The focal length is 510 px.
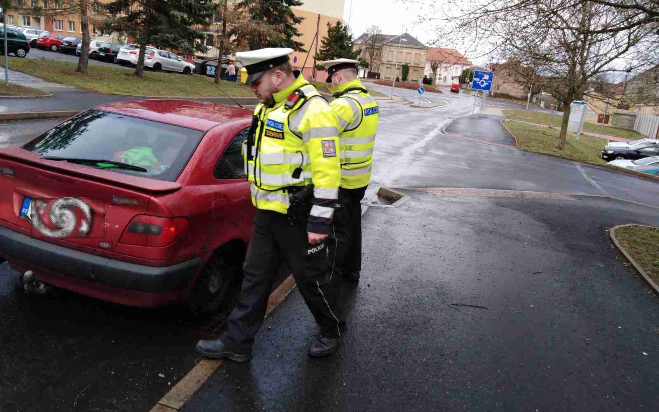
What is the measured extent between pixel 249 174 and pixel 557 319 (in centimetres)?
318

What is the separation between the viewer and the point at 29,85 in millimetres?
17703

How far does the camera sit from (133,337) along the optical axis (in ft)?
11.5

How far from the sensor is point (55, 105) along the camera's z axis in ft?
47.0

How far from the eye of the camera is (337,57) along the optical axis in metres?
51.2

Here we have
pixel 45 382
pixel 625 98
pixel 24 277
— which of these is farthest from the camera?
pixel 625 98

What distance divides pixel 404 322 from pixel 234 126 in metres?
2.16

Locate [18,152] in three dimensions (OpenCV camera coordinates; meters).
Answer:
(-2.23, -0.38, 3.65)

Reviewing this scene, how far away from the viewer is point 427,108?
143 ft

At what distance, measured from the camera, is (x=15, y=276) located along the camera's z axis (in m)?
4.16

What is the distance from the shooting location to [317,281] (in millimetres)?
3301

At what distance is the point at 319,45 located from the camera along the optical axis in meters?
61.0

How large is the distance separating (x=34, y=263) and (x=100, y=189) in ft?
2.38

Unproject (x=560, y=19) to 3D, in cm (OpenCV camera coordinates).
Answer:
(367, -295, 807)

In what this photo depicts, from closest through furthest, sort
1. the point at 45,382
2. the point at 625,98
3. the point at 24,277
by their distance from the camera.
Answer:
the point at 45,382 → the point at 24,277 → the point at 625,98

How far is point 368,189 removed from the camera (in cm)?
979

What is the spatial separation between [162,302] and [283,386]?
976 mm

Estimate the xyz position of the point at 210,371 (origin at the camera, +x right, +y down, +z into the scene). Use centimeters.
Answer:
(-76, 105, 323)

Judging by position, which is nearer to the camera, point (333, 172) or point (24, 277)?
point (333, 172)

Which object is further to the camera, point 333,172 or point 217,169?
point 217,169

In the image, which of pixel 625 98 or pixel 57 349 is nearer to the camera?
pixel 57 349

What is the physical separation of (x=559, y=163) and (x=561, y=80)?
3.39 meters

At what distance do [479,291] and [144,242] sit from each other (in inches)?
131
